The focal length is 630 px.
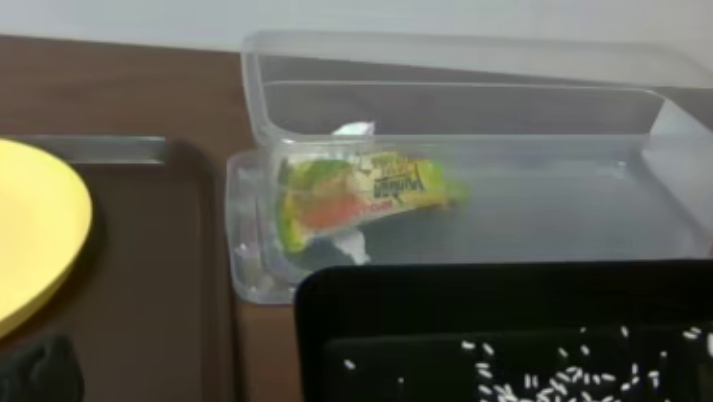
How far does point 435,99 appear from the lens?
43.3 centimetres

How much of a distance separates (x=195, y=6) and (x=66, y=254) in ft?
1.043

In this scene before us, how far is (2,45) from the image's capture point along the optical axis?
0.549 meters

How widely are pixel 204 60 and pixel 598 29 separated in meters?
0.394

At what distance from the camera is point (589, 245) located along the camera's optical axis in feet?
1.247

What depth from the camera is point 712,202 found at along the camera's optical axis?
15.30 inches

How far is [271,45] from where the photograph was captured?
0.369 m

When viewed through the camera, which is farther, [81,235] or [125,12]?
[125,12]

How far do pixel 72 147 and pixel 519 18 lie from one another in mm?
424

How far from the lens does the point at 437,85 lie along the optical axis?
0.427 meters

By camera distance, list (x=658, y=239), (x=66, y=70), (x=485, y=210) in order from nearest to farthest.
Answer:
1. (x=485, y=210)
2. (x=658, y=239)
3. (x=66, y=70)

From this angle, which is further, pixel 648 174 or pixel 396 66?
pixel 396 66

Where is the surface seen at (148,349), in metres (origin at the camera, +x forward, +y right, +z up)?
(0.301, -0.097, -0.069)

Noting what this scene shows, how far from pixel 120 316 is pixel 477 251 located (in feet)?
0.641

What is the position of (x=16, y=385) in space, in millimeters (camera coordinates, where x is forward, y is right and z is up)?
(84, -44, -24)

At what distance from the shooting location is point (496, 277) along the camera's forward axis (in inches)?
12.59

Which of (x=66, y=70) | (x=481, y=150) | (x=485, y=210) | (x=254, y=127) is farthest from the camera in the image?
(x=66, y=70)

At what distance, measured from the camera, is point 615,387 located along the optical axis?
0.316 meters

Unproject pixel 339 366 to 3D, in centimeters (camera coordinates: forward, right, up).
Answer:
(30.7, -0.8, -7.9)

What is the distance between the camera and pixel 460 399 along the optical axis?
30.0cm

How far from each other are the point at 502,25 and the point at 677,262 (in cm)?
34.2

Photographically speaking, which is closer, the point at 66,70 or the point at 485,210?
the point at 485,210

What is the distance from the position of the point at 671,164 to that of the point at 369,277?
0.661ft
